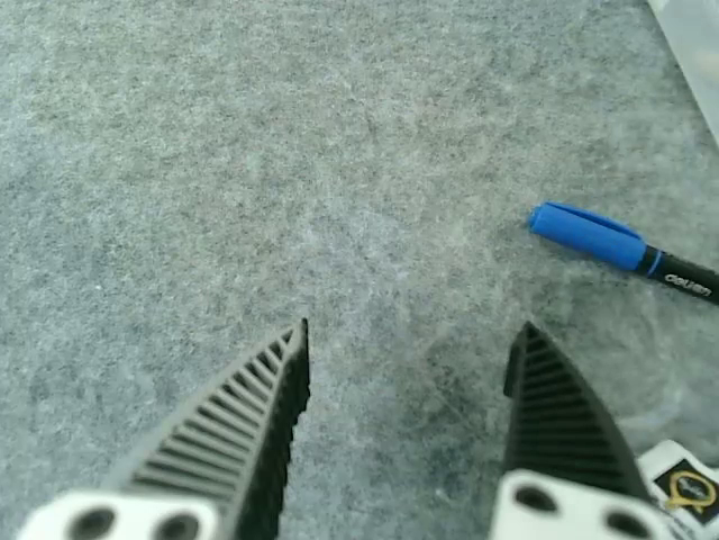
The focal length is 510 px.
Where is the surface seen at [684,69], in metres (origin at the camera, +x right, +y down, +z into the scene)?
(0.129, -0.081, 0.201)

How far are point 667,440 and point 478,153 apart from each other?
0.117 meters

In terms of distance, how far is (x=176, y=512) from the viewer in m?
0.070

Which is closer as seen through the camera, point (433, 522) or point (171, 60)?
point (433, 522)

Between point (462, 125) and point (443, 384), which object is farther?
point (462, 125)

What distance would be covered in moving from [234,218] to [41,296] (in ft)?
0.255

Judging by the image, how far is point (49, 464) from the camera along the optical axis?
0.558ft

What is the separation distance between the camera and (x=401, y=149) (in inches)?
7.93

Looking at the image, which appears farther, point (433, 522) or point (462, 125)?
point (462, 125)

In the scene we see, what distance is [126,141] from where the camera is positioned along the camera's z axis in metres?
0.216

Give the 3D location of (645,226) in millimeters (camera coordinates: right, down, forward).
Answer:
(101, -16, 180)

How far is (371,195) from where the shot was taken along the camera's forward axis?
0.195 meters

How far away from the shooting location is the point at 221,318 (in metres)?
0.184

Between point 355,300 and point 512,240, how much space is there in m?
0.061

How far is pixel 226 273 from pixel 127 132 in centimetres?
8.3

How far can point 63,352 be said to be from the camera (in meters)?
0.184

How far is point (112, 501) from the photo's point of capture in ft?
0.233

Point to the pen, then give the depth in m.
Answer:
[602,240], 0.176 m
